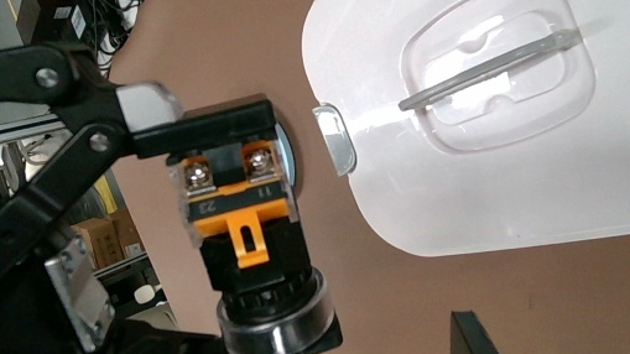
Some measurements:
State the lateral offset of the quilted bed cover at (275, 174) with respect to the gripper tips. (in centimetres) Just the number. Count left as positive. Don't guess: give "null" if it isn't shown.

null

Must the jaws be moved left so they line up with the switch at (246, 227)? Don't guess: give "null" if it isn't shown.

yes

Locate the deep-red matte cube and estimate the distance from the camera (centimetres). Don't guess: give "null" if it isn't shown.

null

